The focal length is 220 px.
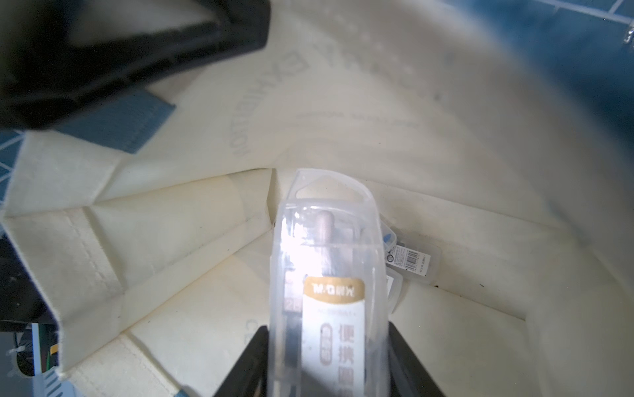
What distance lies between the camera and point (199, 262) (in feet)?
0.73

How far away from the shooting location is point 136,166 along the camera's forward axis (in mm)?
124

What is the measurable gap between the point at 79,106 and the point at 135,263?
0.436 feet

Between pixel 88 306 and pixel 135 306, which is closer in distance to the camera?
pixel 88 306

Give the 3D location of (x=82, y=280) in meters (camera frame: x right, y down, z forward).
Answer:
(-0.143, 0.042, 0.134)

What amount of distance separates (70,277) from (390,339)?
6.96 inches

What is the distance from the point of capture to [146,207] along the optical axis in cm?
16.6

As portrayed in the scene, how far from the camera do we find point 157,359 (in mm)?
171

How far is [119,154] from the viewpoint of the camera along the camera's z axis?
0.11 m

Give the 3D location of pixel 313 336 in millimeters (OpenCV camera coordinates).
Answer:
(-2, 38, 68)

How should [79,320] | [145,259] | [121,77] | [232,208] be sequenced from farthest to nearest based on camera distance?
[232,208] → [145,259] → [79,320] → [121,77]

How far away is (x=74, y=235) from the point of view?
12.9cm

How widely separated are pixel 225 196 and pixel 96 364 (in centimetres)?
15.2

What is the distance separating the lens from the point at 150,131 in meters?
0.10

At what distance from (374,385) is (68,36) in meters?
0.12

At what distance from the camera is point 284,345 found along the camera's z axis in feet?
0.23

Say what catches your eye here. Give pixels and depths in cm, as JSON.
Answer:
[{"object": "gold label", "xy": [334, 291], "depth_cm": 7.0}]

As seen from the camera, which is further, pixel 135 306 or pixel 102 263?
pixel 135 306
